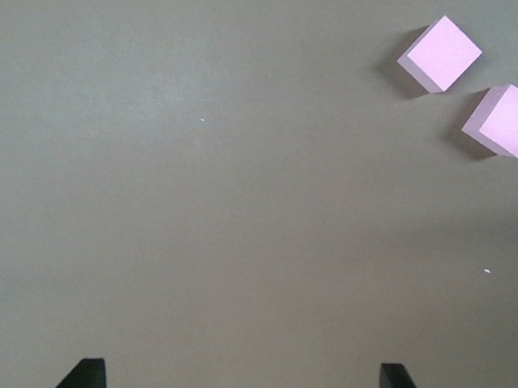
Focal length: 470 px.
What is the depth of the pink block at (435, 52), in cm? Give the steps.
Real size ≈ 6.4 cm
Endpoints: (419, 36), (459, 76)
Apparent size = √((459 − 419)² + (76 − 36)²) = 57 px
Depth = focal length × real size ÷ apparent size = 470 × 6.4 ÷ 57 = 52.8 cm
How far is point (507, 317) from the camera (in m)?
0.648
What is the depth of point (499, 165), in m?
0.608
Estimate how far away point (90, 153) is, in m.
0.638
